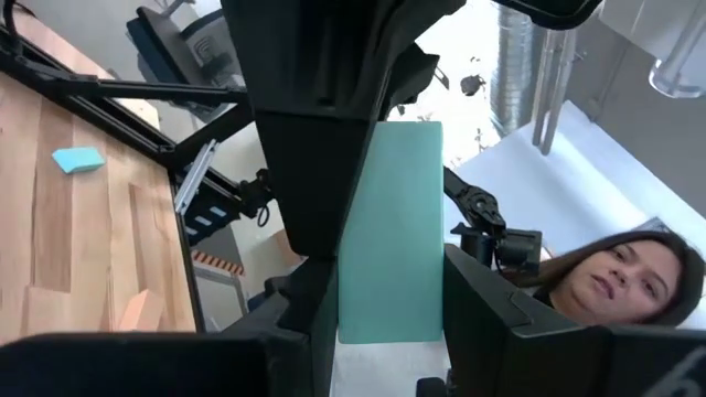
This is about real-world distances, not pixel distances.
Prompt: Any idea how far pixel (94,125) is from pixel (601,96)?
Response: 3.62 metres

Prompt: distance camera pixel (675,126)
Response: 2.62 metres

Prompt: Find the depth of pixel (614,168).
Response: 3.12 metres

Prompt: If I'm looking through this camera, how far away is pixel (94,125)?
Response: 0.56 metres

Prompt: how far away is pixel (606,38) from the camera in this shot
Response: 2.64 metres

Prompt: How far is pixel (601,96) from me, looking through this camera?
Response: 3.03 metres

